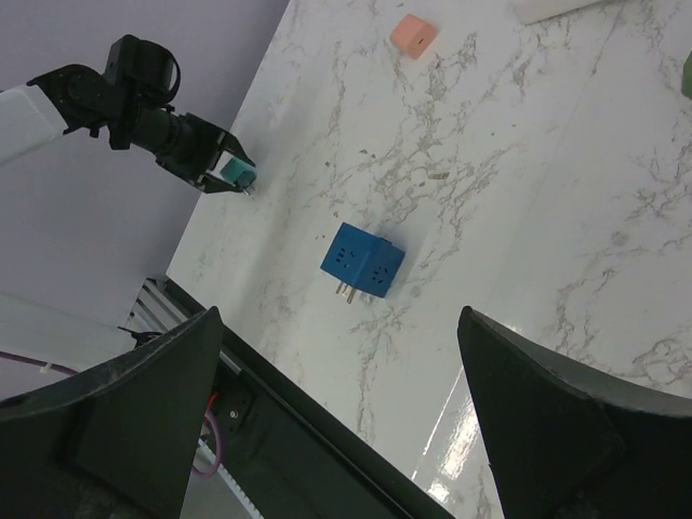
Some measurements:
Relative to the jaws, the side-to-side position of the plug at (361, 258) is 2.2 cm to the right.
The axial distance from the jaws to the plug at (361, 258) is 20.6 cm.
